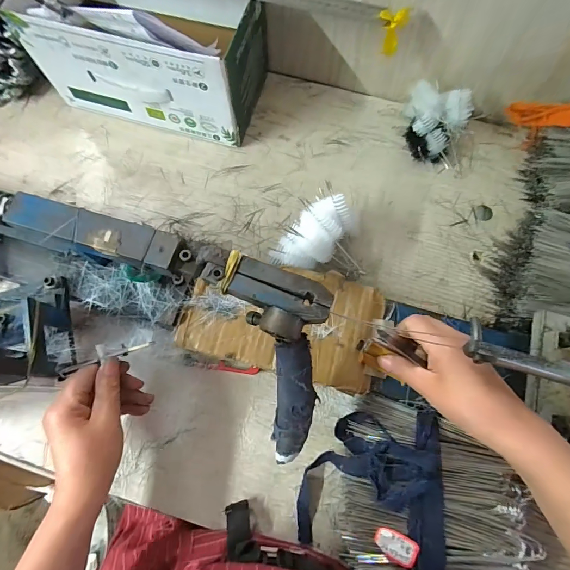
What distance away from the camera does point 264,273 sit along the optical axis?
29.1 cm

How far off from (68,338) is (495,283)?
1.627 feet

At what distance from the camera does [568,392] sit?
30.0cm

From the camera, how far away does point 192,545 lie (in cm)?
35.2

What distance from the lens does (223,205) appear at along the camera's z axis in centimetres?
48.2

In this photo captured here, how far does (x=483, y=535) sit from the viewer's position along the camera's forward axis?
0.310m

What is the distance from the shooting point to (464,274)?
17.76 inches

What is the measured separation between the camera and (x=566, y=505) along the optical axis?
251 millimetres

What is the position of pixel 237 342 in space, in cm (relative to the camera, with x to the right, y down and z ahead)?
(-5.1, 6.2, 38.2)

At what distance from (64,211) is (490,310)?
46.3 cm

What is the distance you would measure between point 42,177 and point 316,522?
0.552 m

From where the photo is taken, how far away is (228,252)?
0.296 m

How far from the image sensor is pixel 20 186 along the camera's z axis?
0.484 meters

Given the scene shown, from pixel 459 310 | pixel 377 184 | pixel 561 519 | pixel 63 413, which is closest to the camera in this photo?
pixel 561 519

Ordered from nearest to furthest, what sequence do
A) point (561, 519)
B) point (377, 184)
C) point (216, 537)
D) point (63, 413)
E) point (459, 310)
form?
point (561, 519), point (63, 413), point (216, 537), point (459, 310), point (377, 184)

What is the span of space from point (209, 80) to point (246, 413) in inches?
14.95

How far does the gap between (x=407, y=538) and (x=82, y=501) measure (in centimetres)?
28.2

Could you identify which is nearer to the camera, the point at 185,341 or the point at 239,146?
the point at 185,341

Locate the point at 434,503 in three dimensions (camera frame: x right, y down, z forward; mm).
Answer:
(134, 195, 319)

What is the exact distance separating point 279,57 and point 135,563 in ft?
2.146

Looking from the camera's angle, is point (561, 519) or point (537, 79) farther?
point (537, 79)

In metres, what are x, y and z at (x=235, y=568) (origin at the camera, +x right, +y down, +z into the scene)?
(-0.040, 0.226, 0.285)
